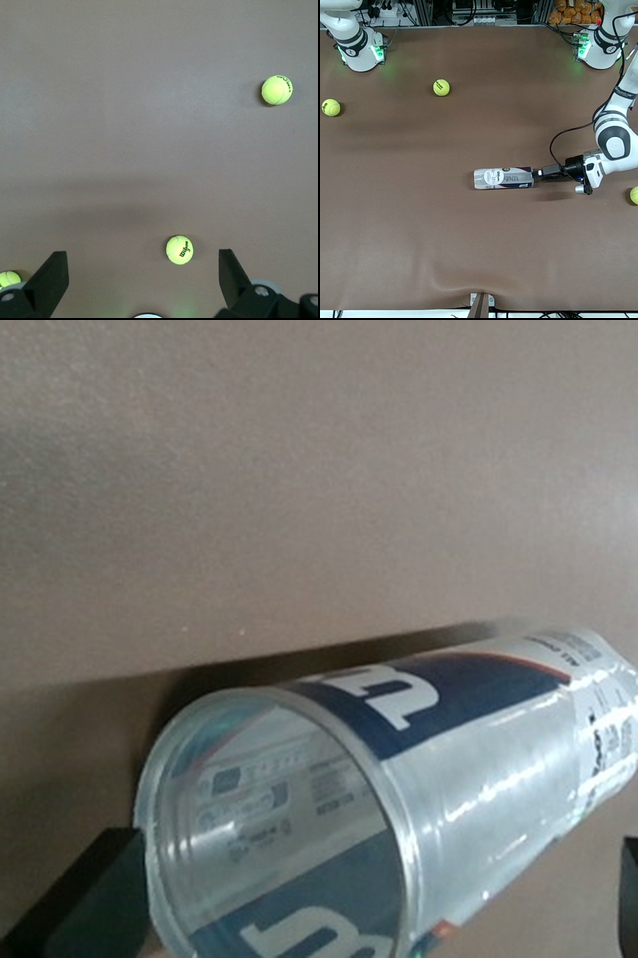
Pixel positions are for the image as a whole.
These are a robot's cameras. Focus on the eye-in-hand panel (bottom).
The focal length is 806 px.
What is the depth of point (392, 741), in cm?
18.4
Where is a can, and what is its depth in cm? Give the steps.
Pixel: (473, 733)
Endpoints: (287, 682), (486, 905)
Span in the image = √((486 - 287)² + (905 - 682)²) = 299 px
Physical span ≈ 7.6 cm
Depth = focal length · physical span / span in the image = 806 · 7.6 / 299 = 20.5 cm
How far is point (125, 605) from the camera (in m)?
0.180
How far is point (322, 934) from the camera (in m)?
0.194
